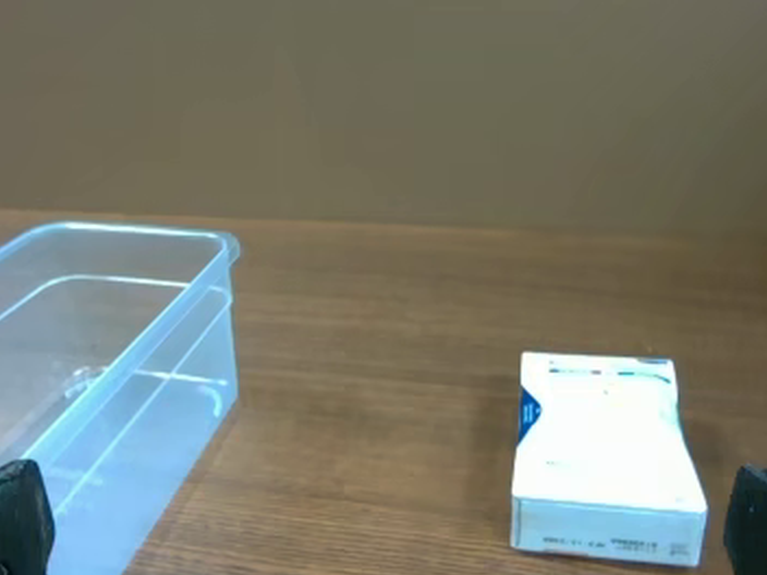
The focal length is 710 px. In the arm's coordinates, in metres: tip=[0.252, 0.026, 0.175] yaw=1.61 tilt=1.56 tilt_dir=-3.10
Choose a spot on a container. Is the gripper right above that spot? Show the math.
Container: at (53, 362)
Spot straight below the gripper: below the picture
Gap right in the picture ≈ -0.210 m
Gap up in the picture ≈ 0.267 m
Picture right, in the arm's axes = (cos(yaw), sin(yaw)) = (cos(1.61), sin(1.61)) = (-0.039, 0.999)
Picture up, in the arm's axes = (-sin(yaw), cos(yaw)) = (-0.999, -0.039)
Move = gap right × picture right + gap up × picture up = -0.210 × (-0.039, 0.999) + 0.267 × (-0.999, -0.039) = (-0.259, -0.220) m
New position = tip + move = (0.252, 0.026) + (-0.259, -0.220) = (-0.007, -0.194) m
Length of the move = √((-0.259)² + (-0.220)²) = 0.340 m
Lined up (within 0.02 m)? 0.340 ≥ 0.02, so no
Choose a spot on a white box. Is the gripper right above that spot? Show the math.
White box: at (604, 482)
Spot straight below the gripper: below the picture
Gap right in the picture ≈ 0.080 m
Gap up in the picture ≈ 0.157 m
Picture right, in the arm's axes = (cos(yaw), sin(yaw)) = (cos(1.61), sin(1.61)) = (-0.039, 0.999)
Picture up, in the arm's axes = (-sin(yaw), cos(yaw)) = (-0.999, -0.039)
Move = gap right × picture right + gap up × picture up = 0.080 × (-0.039, 0.999) + 0.157 × (-0.999, -0.039) = (-0.160, 0.074) m
New position = tip + move = (0.252, 0.026) + (-0.160, 0.074) = (0.092, 0.100) m
Length of the move = √((-0.160)² + 0.074²) = 0.176 m
Lined up (within 0.02 m)? 0.176 ≥ 0.02, so no
